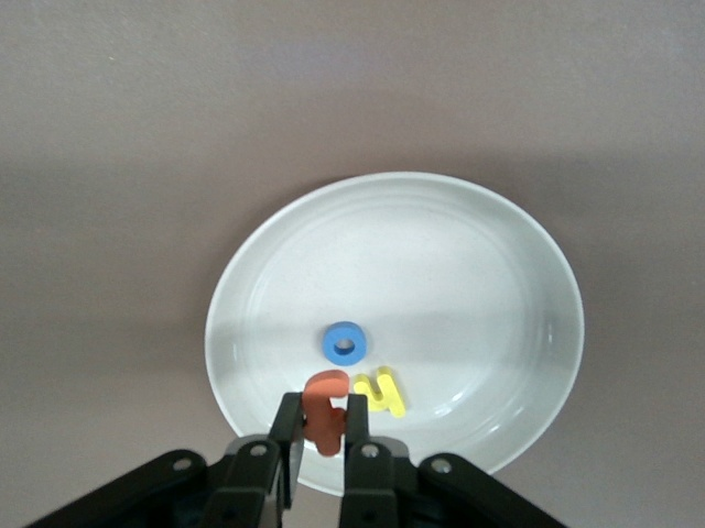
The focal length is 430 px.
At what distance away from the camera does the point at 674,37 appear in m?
0.197

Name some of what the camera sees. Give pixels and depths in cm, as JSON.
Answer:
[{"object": "beige plate", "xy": [463, 252], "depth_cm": 22.3}]

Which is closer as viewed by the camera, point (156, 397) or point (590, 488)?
point (156, 397)

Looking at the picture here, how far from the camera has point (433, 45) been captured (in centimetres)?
19.6

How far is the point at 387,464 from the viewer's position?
4.44 inches

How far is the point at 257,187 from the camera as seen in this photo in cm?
21.6

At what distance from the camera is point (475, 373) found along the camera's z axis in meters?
0.250

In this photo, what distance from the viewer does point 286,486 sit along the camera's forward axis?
0.128 metres

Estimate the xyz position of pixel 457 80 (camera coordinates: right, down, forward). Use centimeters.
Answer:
(4.9, -8.8, 20.1)

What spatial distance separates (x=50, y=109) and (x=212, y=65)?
8.1 centimetres

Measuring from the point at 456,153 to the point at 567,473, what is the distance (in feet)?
0.744

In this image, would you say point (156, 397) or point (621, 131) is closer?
point (621, 131)

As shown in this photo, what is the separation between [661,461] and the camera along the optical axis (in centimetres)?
28.0

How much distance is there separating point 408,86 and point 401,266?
0.090m

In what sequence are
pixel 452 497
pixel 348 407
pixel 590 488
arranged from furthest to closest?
pixel 590 488, pixel 348 407, pixel 452 497

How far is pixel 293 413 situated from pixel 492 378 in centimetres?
14.8

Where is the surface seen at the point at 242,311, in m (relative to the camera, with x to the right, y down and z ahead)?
(-0.059, 0.024, 0.225)

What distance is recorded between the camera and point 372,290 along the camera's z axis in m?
0.232
